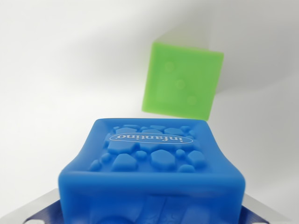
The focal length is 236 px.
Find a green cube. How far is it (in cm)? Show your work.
Location: (183, 84)
Opposite edges: (147, 74), (216, 86)
Span in pixels = √((216 − 147)² + (86 − 74)²) = 70 px
Actual span ≈ 5.5 cm
Distance = focal length × actual span / span in pixels = 236 × 5.5 / 70 = 18.5 cm
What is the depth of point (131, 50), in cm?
22.6
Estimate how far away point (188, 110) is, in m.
0.185
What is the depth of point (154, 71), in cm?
17.8
